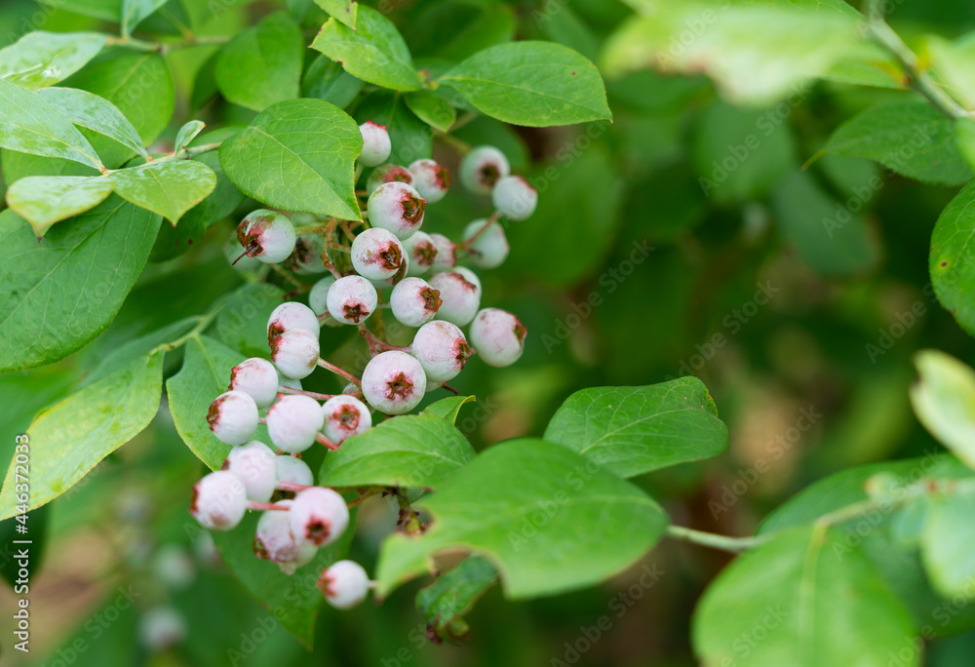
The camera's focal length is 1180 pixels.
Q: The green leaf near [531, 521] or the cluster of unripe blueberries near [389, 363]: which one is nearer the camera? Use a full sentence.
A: Of the cluster of unripe blueberries near [389, 363] and the green leaf near [531, 521], the one nearer the lens is the green leaf.
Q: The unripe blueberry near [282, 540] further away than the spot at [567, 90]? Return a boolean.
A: False
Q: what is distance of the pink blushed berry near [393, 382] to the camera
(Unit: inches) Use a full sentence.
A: From the lens, the pink blushed berry near [393, 382] is about 8.8 in away.
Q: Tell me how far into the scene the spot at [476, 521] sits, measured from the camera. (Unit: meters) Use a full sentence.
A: Measured from the camera, the spot at [476, 521] is 0.191 m away.
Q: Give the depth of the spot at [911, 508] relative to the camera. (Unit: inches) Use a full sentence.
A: From the lens, the spot at [911, 508] is about 7.3 in away.
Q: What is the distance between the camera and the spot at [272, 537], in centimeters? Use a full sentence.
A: Measured from the camera, the spot at [272, 537] is 20.9 cm away.
